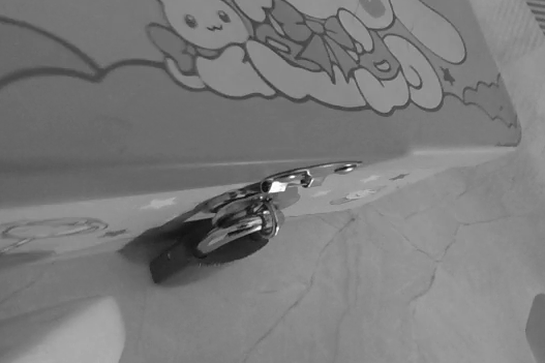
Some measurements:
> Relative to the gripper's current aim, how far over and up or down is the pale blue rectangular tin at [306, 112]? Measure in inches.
Left 0.1 in, then up 1.9 in.
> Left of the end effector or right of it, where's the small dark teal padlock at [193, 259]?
Left.
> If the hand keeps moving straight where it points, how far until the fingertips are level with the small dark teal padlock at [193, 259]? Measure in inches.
0.5 in.
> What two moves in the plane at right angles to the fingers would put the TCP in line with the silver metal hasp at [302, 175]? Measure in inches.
Left 0.2 in, then up 1.4 in.
